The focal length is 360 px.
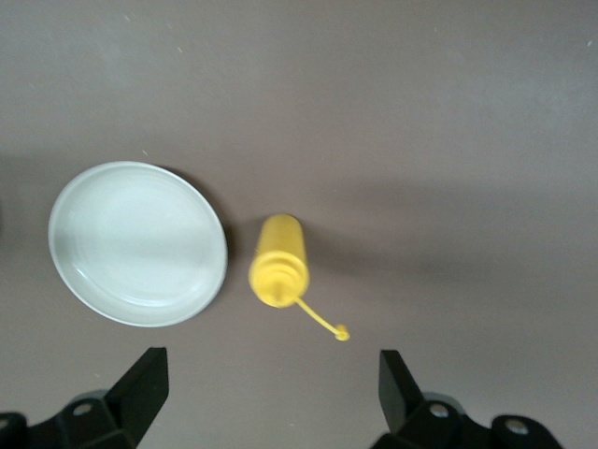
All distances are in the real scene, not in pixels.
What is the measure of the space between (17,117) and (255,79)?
263mm

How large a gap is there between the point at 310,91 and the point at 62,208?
303mm

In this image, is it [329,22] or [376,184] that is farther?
[376,184]

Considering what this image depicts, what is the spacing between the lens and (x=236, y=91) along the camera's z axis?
38.7 cm

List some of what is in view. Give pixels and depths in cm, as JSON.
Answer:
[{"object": "yellow squeeze bottle", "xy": [277, 259], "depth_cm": 29.8}, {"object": "beige plate", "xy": [137, 241], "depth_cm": 42.6}]

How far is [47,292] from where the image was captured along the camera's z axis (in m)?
0.449

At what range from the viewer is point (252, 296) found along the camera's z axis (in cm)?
45.7

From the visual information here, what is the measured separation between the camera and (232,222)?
16.85 inches

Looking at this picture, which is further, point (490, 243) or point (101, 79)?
point (490, 243)

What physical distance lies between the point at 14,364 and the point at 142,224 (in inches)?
10.92

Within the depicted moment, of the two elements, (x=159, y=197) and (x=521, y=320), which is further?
(x=521, y=320)

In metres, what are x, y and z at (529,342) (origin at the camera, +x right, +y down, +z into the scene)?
(0.310, 0.159, 0.487)

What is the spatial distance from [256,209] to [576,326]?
1.492 ft

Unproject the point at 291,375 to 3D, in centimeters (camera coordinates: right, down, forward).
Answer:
(-1.4, 20.4, 49.3)

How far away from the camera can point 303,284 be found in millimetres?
291

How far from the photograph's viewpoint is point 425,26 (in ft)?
1.223

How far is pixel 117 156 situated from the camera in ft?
1.323

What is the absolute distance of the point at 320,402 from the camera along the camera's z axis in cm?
50.7
